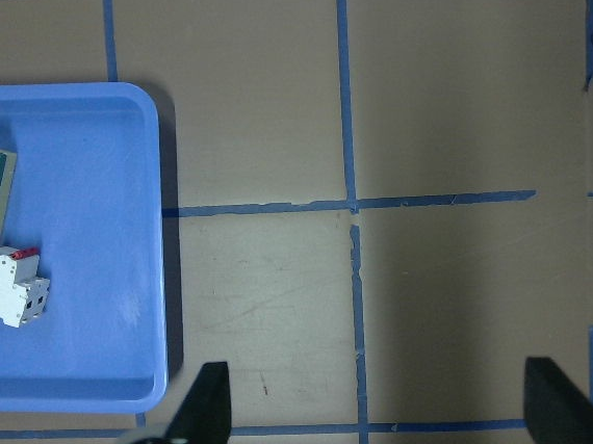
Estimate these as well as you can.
Shift needed to aim at the blue tray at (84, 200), excluding any forward motion in m? Answer in a sentence.
The alignment correction needed for the blue tray in the gripper's frame is 0.276 m left and 0.017 m up.

If the gripper moves 0.15 m in the direction it points, is it still short of the blue tray, or not?
Yes

